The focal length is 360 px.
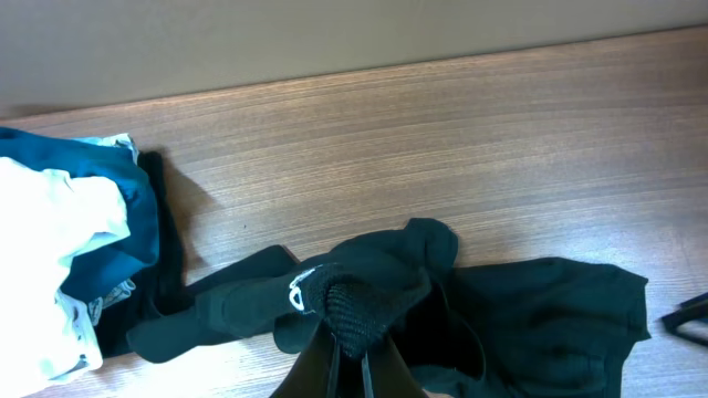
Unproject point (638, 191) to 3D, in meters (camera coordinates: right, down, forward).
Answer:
(0.376, -0.010, 0.470)

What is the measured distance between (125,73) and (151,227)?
0.203m

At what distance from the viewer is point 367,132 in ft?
1.604

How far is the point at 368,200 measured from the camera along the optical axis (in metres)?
0.462

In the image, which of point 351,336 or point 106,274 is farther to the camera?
point 106,274

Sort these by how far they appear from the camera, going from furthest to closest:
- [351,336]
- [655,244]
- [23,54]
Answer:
[655,244]
[23,54]
[351,336]

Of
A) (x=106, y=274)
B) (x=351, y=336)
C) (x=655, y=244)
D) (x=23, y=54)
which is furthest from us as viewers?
(x=655, y=244)

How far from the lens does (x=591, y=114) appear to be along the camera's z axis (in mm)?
502

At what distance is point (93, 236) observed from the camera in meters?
0.335

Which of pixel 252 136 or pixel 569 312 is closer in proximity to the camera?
pixel 569 312

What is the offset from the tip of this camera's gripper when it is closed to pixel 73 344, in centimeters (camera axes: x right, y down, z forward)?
(-25.6, 9.9, 22.9)

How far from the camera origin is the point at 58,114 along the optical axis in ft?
1.608

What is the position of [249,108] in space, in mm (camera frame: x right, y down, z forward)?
(-146, -126, 497)

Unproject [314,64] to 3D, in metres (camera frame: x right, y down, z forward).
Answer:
(-0.055, -0.185, 0.492)

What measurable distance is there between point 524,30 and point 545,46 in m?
0.065

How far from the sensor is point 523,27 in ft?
1.603

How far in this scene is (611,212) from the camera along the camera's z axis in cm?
46.1

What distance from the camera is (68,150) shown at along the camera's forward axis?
0.375 meters

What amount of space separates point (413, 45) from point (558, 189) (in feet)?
0.894

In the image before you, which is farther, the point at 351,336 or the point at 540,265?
the point at 540,265

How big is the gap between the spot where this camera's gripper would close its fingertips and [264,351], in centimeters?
35.8

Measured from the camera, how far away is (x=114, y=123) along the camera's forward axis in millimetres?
488

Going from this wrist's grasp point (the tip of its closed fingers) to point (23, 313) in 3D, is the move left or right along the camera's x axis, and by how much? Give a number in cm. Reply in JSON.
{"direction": "left", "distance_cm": 27.1}

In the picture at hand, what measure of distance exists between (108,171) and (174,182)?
0.108 m

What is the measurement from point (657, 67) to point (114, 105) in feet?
2.583

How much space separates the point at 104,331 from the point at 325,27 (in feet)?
1.375

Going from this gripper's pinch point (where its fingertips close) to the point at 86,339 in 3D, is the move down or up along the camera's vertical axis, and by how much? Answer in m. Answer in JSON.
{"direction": "down", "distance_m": 0.098}
